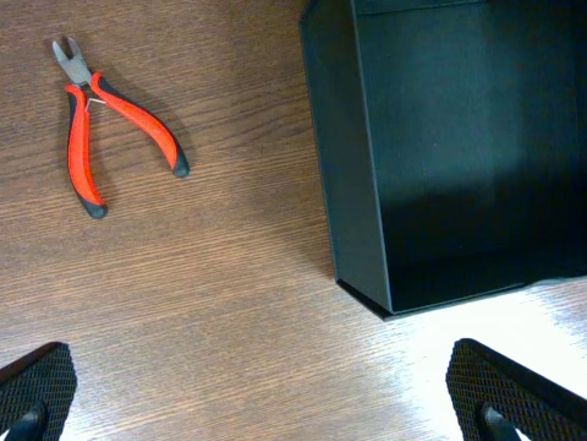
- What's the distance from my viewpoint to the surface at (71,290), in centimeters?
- About 24.9 cm
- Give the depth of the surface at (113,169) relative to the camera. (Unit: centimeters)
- About 24.8 cm
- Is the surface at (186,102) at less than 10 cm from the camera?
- No
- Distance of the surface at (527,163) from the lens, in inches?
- About 11.9 in
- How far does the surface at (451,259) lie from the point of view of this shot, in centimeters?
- About 29.3 cm
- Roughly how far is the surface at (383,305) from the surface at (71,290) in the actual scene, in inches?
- About 7.7 in
